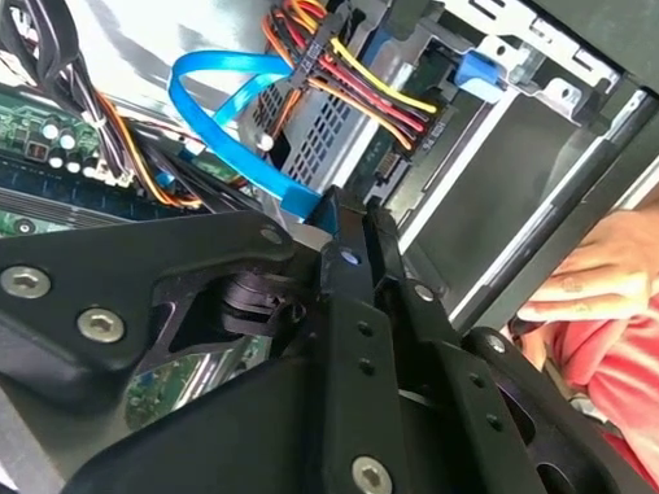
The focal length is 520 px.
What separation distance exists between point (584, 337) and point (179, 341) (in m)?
0.685

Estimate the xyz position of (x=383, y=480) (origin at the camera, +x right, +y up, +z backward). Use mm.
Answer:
(7, -29, -63)

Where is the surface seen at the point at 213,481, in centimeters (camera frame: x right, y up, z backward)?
(-1.4, -2.8, -6.0)

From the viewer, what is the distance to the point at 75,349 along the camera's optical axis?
2.52 inches

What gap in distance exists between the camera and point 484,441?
77mm

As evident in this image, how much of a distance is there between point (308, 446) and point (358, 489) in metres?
0.011

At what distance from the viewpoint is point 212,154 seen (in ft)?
0.905

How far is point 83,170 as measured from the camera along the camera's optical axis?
295 millimetres

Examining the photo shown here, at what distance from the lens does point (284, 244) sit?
11.2 centimetres

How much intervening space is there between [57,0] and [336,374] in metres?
0.152

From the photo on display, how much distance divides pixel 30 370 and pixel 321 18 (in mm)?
137

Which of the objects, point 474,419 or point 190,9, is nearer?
point 474,419

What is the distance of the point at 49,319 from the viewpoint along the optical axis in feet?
0.216

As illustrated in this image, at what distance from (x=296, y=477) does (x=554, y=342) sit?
0.745m

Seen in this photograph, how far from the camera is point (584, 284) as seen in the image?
438 mm

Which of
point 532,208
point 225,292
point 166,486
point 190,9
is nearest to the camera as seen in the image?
point 166,486

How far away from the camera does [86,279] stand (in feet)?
0.246

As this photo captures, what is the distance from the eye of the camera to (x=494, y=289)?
23.0 cm

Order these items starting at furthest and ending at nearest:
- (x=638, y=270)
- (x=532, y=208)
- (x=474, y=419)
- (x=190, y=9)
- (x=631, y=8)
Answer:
(x=638, y=270) → (x=190, y=9) → (x=532, y=208) → (x=631, y=8) → (x=474, y=419)

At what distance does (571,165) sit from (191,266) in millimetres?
169

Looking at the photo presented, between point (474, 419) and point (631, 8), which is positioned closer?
point (474, 419)

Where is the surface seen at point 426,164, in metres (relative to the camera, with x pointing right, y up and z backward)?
(0.037, 0.032, -0.198)

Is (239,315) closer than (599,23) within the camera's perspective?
Yes
